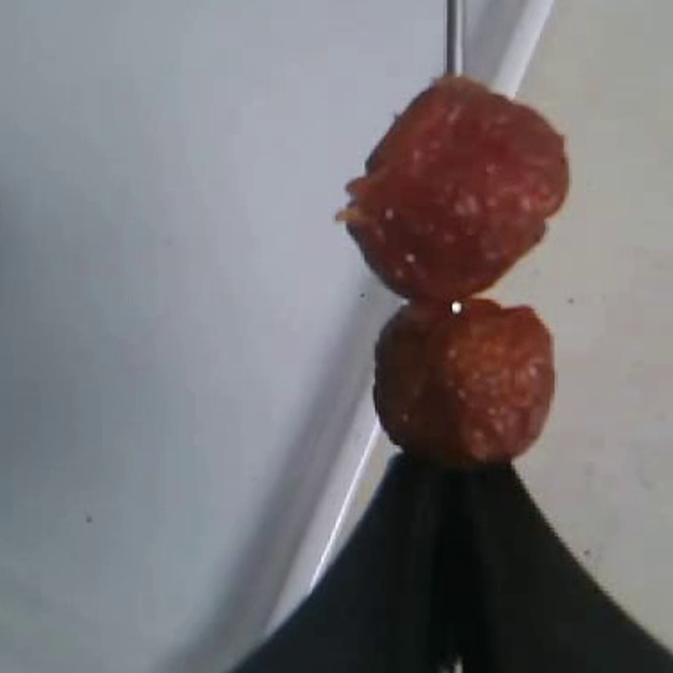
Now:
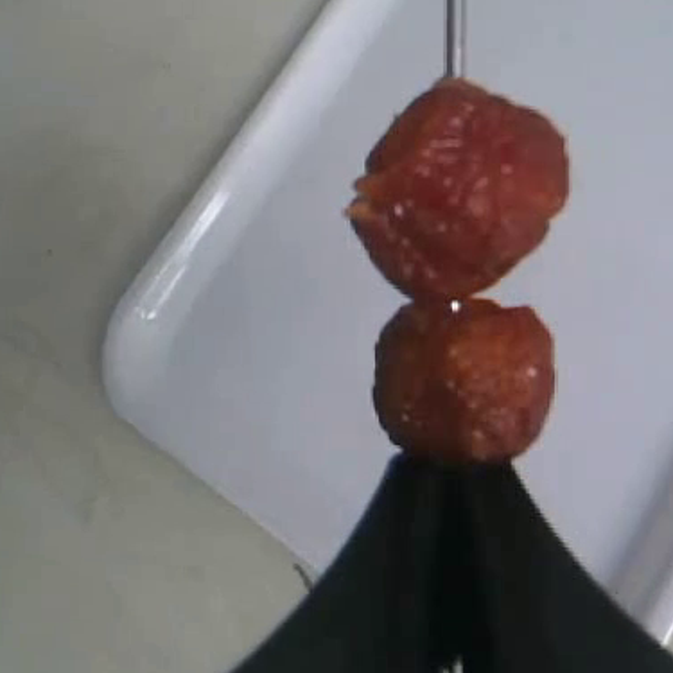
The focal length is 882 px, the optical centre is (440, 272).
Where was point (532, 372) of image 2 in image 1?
moved
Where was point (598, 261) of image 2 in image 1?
[211, 238]
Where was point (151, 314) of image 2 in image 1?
out of view
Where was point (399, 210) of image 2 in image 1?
moved
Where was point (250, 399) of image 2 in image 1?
out of view
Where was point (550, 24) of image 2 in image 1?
out of view
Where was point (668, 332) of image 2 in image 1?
[287, 306]
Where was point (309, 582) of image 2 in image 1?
out of view
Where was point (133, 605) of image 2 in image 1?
out of view
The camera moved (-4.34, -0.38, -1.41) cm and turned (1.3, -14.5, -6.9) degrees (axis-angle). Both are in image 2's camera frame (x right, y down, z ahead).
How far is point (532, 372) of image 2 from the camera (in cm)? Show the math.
Same point in image 1: it moved, so can't triangulate
Depth by eye ≈ 10.3 cm
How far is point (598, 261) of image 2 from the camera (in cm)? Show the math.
Same point in image 1: (211, 238)
Lens distortion: small
Without the rotation = (211, 238) rotated by (-1.3, 14.5, 6.9) degrees = (443, 246)
Parallax in x = 443 - 598 = -155 px
Pixels from centre = 443 - 440 = 3 px
Depth = (focal length × move right - pixels from centre × move ahead) / parallax = (882 × (-4.34) - 3 × (-1.41)) / (-155) = (-3827.88 - (-4.23)) / (-155) = -3823.65 / (-155) = 24.7 cm
